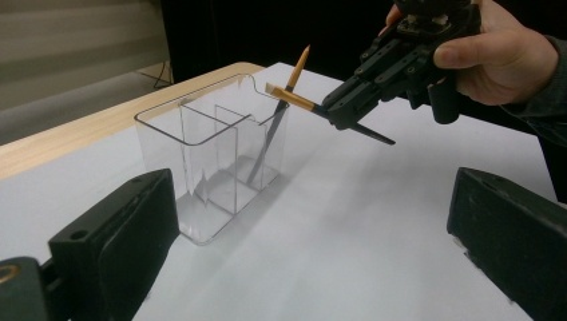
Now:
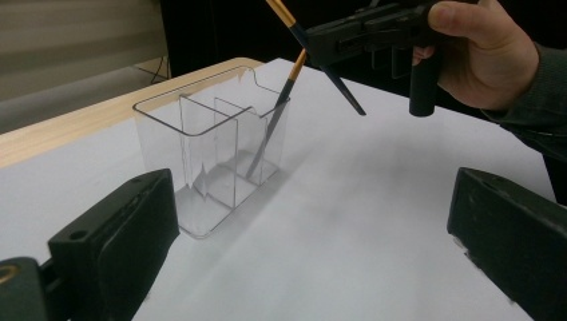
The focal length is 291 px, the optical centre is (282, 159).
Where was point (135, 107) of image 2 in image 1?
[137, 118]
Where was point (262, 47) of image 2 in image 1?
[264, 50]
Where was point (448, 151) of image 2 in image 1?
[449, 153]
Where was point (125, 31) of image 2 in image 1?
[127, 37]
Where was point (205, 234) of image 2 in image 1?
[206, 240]
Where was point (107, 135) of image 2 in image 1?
[110, 143]
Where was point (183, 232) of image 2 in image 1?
[185, 238]
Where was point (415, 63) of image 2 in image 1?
moved
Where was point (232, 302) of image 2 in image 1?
[233, 308]
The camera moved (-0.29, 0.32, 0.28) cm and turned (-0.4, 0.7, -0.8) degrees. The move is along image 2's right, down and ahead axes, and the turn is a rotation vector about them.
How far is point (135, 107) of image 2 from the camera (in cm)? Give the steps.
Same point in image 1: (137, 118)
Lens distortion: small
Corrected for the turn = (137, 118) rotated by (0.4, -0.7, 0.8) degrees = (133, 114)
Shift in y = 114 − 107 = 7 px, too small to triangulate
Depth ≈ 19.5 cm
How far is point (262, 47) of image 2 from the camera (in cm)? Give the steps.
Same point in image 1: (264, 50)
Lens distortion: small
Corrected for the turn = (264, 50) rotated by (0.4, -0.7, 0.8) degrees = (262, 47)
Shift in x = 262 − 262 = 0 px, too small to triangulate
Depth ≈ 118.0 cm
